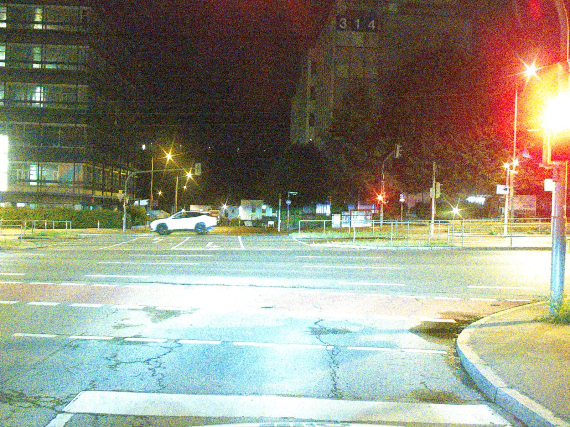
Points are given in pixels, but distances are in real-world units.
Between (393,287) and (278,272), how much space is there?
11.8ft

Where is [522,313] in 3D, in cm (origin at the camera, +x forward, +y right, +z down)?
(948, 389, 156)

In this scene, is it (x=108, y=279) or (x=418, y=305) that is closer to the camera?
(x=418, y=305)

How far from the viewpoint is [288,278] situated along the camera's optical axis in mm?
13916

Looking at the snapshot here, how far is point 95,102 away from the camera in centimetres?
5932

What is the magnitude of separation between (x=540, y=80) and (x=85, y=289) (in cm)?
4840

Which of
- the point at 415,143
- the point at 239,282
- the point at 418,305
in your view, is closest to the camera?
the point at 418,305

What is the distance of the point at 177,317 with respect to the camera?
8449 millimetres

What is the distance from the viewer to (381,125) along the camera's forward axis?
189 ft

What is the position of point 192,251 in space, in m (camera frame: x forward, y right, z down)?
(22.34, -3.59, 1.41)

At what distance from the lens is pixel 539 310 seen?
970 centimetres

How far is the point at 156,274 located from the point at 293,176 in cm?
4425

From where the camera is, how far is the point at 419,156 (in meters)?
52.9

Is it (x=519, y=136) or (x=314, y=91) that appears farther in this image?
(x=314, y=91)

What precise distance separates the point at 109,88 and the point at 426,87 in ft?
118

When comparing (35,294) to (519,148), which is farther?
(519,148)

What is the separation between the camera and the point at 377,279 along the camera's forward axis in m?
14.1

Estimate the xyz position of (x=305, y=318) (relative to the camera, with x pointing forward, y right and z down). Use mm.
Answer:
(8661, 305, 1509)

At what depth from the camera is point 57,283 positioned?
39.7ft

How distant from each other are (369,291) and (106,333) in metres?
6.13

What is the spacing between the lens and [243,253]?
21281 mm

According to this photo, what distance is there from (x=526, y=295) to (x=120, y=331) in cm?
855

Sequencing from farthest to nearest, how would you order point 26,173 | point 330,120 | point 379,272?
1. point 330,120
2. point 26,173
3. point 379,272
